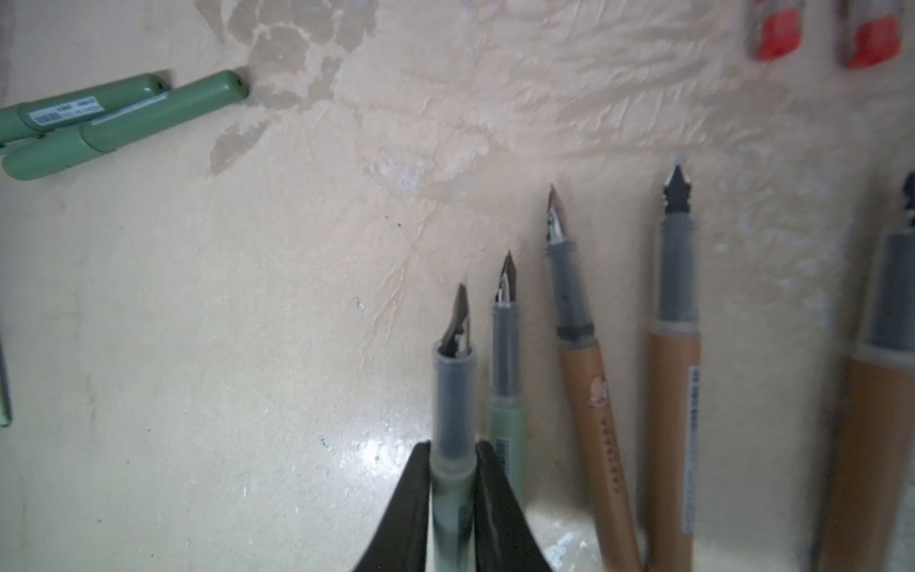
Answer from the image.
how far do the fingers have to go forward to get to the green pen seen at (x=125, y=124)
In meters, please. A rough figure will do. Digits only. 0.09
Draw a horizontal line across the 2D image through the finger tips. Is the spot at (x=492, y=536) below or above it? below
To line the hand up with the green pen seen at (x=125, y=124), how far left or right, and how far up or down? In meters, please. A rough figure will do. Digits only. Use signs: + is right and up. -0.14, 0.08
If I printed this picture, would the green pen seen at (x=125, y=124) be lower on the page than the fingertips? no
